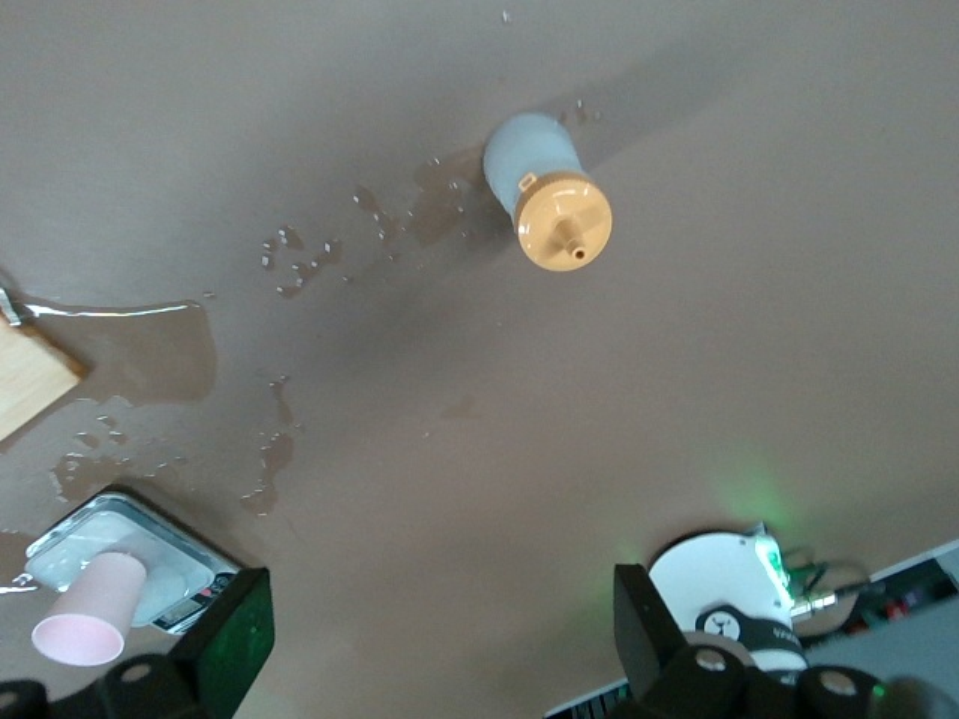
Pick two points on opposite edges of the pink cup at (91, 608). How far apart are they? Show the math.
True size ≈ 7.5 cm
Opposite edges: (67, 589), (127, 637)
Size in the image = √((127 − 67)² + (637 − 589)²) = 77 px
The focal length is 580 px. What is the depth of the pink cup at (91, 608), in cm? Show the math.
Distance = focal length × true size / size in the image = 580 × 7.5 / 77 = 56.5 cm
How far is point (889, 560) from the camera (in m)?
0.767
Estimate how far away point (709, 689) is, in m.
0.096
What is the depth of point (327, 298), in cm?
50.6
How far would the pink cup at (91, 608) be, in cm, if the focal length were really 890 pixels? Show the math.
Distance = focal length × true size / size in the image = 890 × 7.5 / 77 = 86.7 cm
